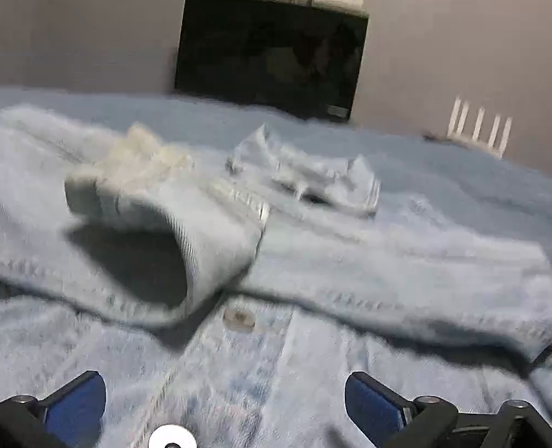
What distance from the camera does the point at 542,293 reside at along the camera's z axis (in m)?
0.276

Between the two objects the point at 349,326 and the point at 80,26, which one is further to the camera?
the point at 80,26

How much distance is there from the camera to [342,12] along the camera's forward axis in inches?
65.60

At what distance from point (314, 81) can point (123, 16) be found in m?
1.061

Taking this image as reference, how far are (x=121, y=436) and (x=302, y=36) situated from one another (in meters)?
1.880

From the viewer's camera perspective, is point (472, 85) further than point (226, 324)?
Yes

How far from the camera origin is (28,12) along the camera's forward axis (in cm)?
181.8

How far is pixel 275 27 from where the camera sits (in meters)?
1.735

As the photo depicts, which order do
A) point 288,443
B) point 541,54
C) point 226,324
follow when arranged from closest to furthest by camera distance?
point 288,443
point 226,324
point 541,54

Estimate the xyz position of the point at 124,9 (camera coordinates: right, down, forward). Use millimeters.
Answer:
(-755, -1173, 1857)

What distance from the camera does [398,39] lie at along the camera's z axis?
1.768m

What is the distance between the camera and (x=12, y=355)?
0.459 ft

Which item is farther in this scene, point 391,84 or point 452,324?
point 391,84

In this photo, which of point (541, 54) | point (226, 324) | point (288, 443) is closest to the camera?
point (288, 443)

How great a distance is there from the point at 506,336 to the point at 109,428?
0.686 feet

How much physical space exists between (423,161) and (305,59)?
115.6 cm

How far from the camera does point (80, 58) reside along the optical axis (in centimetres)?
196.3

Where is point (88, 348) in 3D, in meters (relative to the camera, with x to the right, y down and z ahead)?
(-0.080, 0.053, 0.156)

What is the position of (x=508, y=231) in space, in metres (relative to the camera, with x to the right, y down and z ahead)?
(0.349, 0.000, 0.541)

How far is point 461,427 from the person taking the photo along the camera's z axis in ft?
0.260

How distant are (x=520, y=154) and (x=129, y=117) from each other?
1.916m

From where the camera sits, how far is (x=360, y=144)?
0.814 metres

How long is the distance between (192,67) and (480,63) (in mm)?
1408
